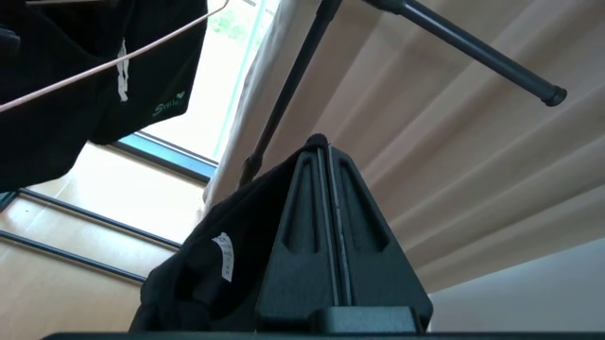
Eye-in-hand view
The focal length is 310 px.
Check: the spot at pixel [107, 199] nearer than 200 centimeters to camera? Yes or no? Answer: yes
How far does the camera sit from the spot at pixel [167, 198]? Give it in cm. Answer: 122.8 centimeters
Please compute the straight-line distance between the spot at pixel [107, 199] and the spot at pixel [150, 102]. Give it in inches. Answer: 27.4 inches
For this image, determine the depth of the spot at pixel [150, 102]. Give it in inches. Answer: 24.8 inches
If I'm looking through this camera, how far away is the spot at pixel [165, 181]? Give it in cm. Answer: 126.5 centimeters
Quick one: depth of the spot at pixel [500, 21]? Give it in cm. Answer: 47.7 centimeters
